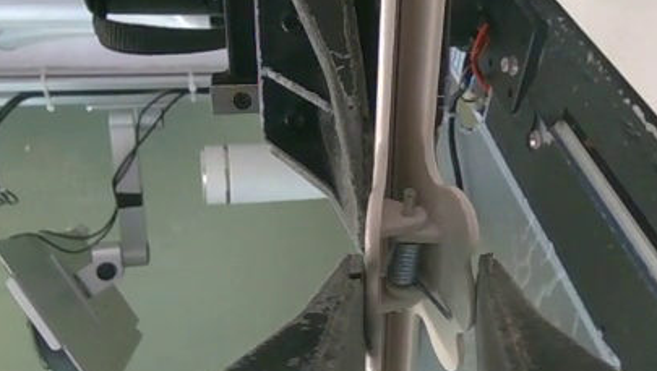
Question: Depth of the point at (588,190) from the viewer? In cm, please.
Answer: about 37.8 centimetres

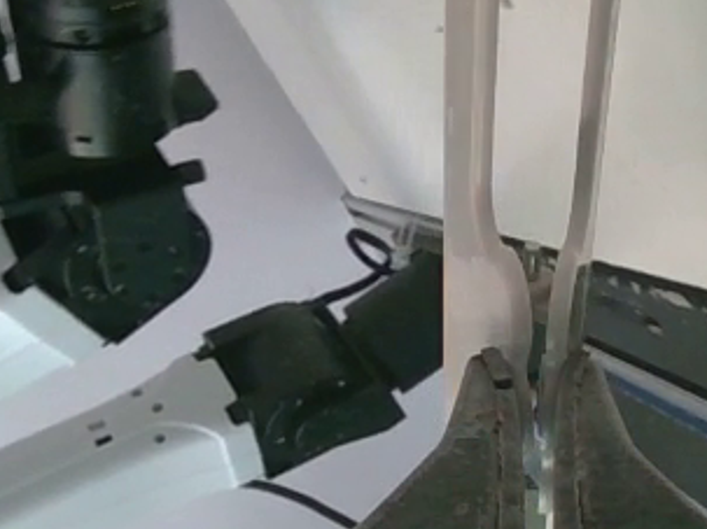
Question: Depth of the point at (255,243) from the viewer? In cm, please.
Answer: about 89.6 centimetres

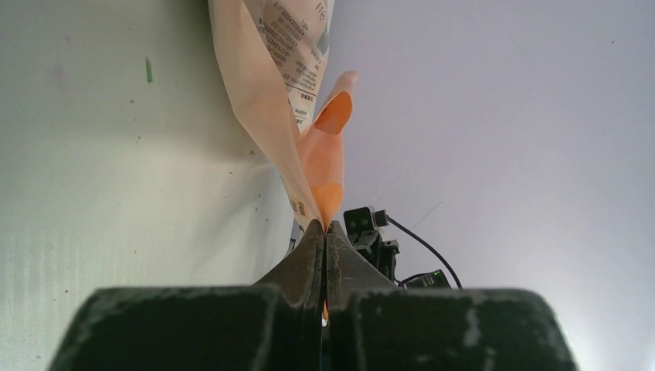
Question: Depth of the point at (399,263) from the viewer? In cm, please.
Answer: about 75.0 centimetres

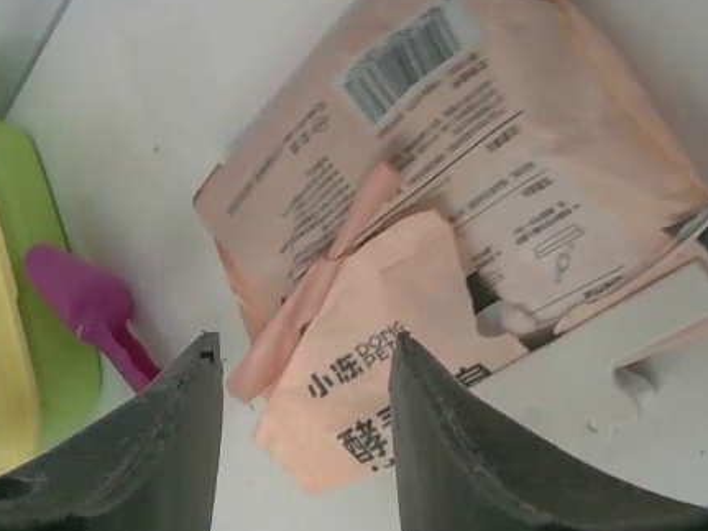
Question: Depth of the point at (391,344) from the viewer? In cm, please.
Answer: about 36.0 centimetres

